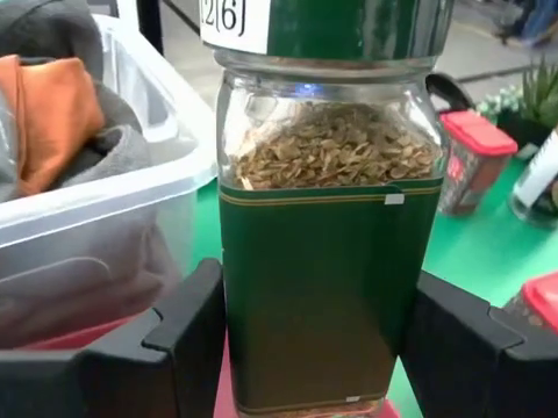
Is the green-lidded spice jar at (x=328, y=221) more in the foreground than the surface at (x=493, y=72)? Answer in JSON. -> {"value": true}
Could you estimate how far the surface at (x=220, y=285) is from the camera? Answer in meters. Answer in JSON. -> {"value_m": 0.09}
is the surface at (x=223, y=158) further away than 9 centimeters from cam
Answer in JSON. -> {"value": false}
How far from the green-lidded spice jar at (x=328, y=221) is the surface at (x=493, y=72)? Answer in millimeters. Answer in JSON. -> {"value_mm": 3775}
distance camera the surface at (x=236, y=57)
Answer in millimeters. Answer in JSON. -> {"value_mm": 61}
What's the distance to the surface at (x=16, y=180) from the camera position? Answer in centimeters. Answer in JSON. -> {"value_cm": 15}
